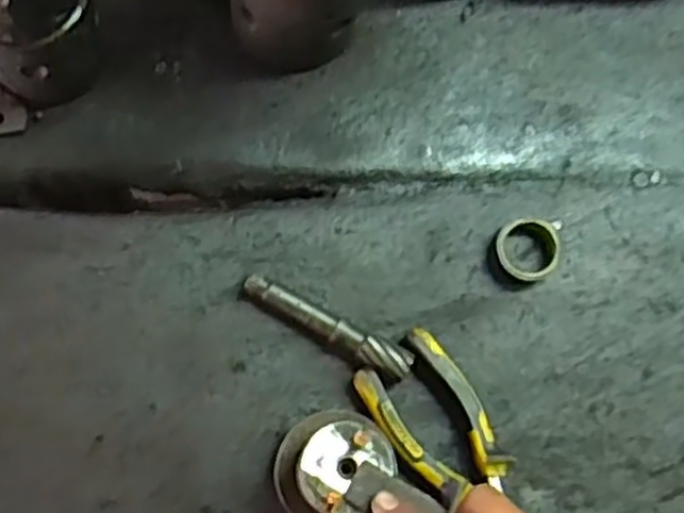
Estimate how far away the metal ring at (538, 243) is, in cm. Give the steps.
Opposite edges: (489, 250), (560, 250)
Actual span ≈ 4.7 cm
Span in the image = 560 - 489 = 71 px
Focal length ≈ 800 px
Distance = focal length * actual span / span in the image = 800 * 4.7 / 71 = 53.0 cm
